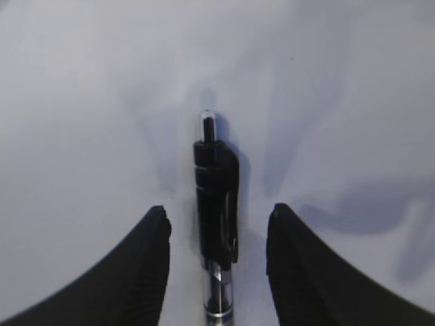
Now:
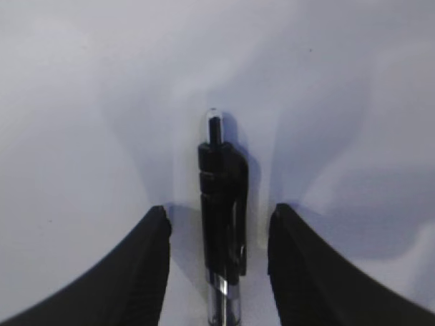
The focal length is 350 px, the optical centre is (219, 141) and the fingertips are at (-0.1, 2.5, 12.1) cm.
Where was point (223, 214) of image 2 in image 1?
[217, 206]
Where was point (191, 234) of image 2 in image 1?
[187, 223]
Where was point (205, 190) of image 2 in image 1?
[200, 183]
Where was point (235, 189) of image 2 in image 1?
[227, 182]
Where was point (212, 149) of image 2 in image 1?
[206, 146]
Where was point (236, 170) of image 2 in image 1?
[228, 165]
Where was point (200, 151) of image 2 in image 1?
[195, 148]
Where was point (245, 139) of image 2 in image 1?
[236, 138]
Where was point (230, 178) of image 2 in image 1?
[222, 172]
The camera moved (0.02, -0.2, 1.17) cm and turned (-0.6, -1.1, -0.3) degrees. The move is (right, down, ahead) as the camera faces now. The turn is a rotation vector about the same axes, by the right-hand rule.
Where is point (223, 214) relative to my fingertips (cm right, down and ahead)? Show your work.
In image 1: (217, 206)
Lens distortion: small
Corrected for the turn = (217, 206) rotated by (0.6, 1.1, 0.3) degrees = (223, 202)
Parallax in y = 202 − 214 = -12 px
Pixels from centre = 202 − 141 = 61 px
Depth = (focal length × move down − pixels from centre × move ahead) / parallax = (350 × (-0.2) − 61 × 1.17) / (-12) = (-70 − 71.37) / (-12) = -141.37 / (-12) = 11.8 cm
Right of the camera = (x − centre x) × depth / focal length = (223 − 219) × 11.8 / 350 = 0.1 cm
Down from the camera = (y − centre y) × depth / focal length = (214 − 141) × 11.8 / 350 = 2.5 cm
Offset = (right, down, depth) − fingertips = (0.1, 2.5, 11.8) − (-0.1, 2.5, 12.1) = (0.2, 0.0, -0.3) cm
Between the fingers? yes
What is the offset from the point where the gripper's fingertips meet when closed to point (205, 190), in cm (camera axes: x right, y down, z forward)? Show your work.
In image 1: (200, 183)
Lens distortion: small, but the shift is too small to rely on once the turn is undone
Estimated depth ≈ 11.4 cm
Right of the camera = (x − centre x) × depth / focal length = (205 − 219) × 11.4 / 350 = -0.5 cm
Down from the camera = (y − centre y) × depth / focal length = (190 − 141) × 11.4 / 350 = 1.6 cm
Offset = (right, down, depth) − fingertips = (-0.5, 1.6, 11.4) − (-0.1, 2.5, 12.1) = (-0.4, -0.9, -0.7) cm
Between the fingers? maybe
